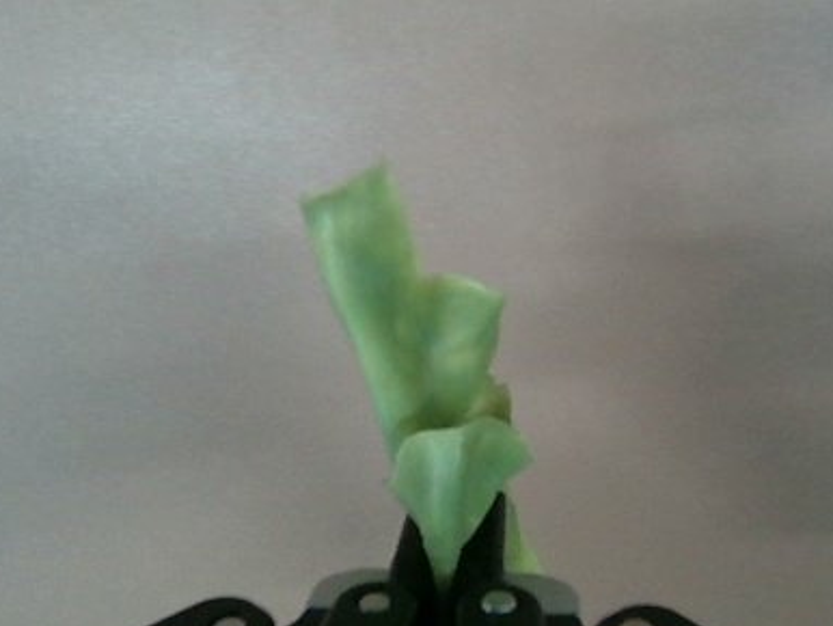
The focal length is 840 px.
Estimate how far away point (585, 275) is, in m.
0.282
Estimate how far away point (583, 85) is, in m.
0.270
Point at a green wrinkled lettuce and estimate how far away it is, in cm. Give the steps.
Pixel: (424, 333)
Opposite edges: (375, 168), (484, 515)
Apparent size = sqrt((484 - 375)^2 + (515 - 168)^2) = 364 px
Physical size ≈ 6.2 cm
Depth = focal length * physical size / apparent size = 840 * 6.2 / 364 = 14.3 cm
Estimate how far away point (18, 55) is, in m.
0.276
